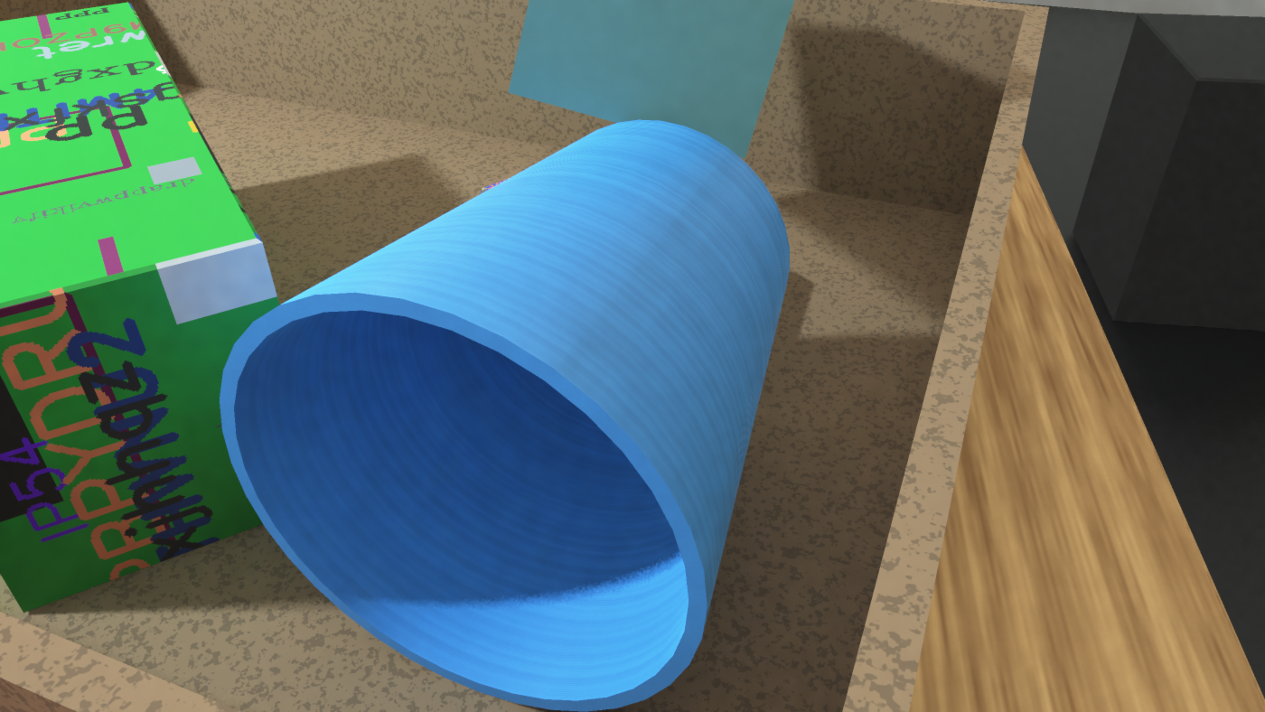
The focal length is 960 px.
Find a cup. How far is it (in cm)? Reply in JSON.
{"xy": [492, 457], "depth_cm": 22.0}
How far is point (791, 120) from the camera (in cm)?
34.8
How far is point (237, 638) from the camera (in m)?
0.200
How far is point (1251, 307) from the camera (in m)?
1.684
